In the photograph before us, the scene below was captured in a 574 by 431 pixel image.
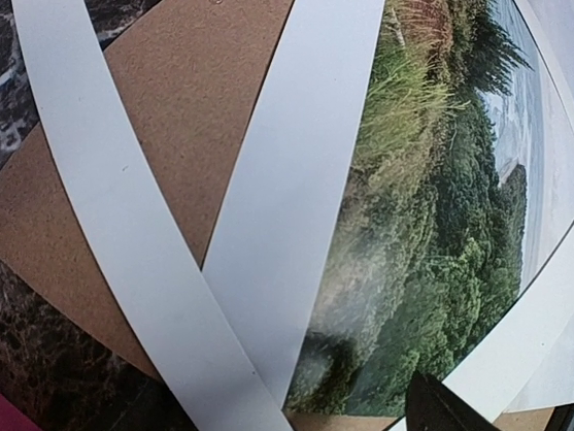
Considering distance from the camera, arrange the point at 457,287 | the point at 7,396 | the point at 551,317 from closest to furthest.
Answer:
the point at 7,396
the point at 457,287
the point at 551,317

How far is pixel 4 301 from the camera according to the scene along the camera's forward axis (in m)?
0.081

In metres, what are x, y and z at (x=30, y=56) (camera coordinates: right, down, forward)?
(-0.084, -0.052, 0.087)

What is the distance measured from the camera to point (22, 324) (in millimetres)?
82

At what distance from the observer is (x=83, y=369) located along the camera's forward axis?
3.46 inches

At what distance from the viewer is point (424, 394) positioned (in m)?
0.082

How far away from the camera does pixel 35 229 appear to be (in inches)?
3.33

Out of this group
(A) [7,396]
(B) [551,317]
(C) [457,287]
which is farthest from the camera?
(B) [551,317]

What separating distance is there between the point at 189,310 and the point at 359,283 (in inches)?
2.21

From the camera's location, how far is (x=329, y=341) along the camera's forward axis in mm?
111

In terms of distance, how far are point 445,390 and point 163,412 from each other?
8.2 cm

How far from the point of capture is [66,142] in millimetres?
89

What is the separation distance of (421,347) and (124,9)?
0.545ft

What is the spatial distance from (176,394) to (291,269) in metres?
0.053

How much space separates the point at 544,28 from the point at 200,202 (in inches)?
10.80

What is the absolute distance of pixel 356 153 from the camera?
12.0cm

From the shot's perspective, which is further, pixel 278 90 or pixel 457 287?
pixel 457 287

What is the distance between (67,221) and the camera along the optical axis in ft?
0.289

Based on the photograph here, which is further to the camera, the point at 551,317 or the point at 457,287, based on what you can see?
the point at 551,317

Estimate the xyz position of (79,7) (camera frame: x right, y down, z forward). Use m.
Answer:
(-0.072, -0.072, 0.093)

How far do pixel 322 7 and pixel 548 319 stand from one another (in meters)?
0.198

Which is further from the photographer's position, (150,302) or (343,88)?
(343,88)

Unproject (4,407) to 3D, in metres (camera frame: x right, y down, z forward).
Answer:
(-0.087, 0.060, 0.073)
